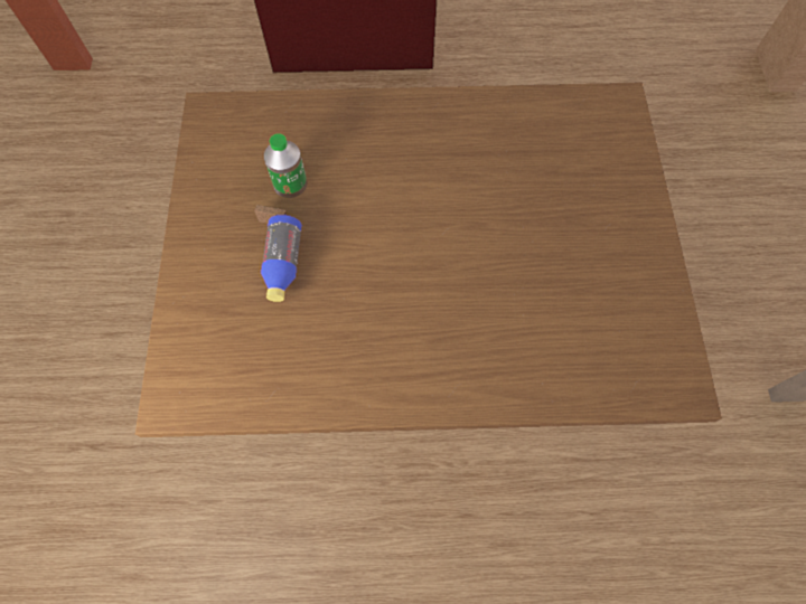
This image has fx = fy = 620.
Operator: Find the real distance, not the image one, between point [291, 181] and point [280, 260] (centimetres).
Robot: 17.2 centimeters
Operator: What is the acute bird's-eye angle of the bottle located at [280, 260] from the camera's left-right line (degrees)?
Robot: 88°
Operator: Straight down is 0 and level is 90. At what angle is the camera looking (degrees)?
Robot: 24°
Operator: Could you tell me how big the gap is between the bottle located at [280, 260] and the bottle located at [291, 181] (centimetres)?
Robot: 7.7 centimeters
